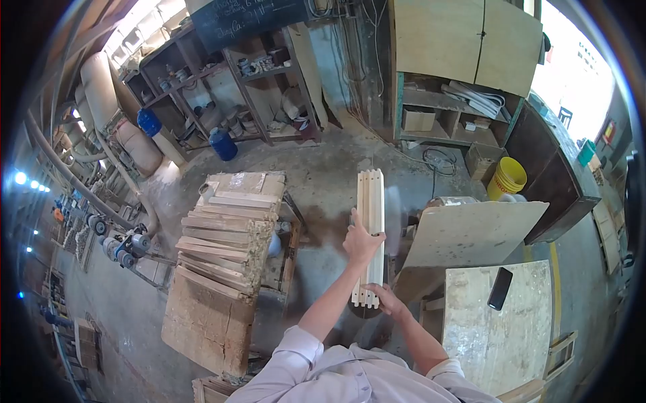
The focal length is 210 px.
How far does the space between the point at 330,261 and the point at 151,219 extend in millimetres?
2081

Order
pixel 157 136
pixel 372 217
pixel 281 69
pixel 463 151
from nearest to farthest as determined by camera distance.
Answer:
pixel 372 217
pixel 281 69
pixel 463 151
pixel 157 136

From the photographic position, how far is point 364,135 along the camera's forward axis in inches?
84.78

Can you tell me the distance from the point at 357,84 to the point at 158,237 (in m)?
2.967

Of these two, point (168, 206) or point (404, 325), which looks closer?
point (404, 325)

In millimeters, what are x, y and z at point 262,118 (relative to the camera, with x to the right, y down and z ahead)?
(-674, -908, 1985)

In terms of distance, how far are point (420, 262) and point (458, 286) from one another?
24.7 centimetres

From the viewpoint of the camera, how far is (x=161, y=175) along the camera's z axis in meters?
2.582

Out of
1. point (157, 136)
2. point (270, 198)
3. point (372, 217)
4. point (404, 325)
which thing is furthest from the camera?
point (157, 136)

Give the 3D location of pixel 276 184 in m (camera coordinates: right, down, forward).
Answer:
(-0.259, -0.105, 1.058)

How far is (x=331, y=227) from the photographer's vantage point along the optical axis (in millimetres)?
1675

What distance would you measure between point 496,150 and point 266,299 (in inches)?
98.00

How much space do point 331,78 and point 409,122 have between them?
1003 mm

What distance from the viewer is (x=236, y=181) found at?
1.130 meters

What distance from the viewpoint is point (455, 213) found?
1.824 feet

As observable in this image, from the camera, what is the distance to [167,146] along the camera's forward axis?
2318 mm

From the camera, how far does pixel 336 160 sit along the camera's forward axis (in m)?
2.041

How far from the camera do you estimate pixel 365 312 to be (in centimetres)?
125.5

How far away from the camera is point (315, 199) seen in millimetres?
1850

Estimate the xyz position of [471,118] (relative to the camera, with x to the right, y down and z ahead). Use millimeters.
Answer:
(1585, -940, 1690)

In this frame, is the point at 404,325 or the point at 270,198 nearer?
the point at 404,325

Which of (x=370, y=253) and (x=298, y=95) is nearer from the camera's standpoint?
(x=370, y=253)

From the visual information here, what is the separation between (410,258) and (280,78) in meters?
2.176
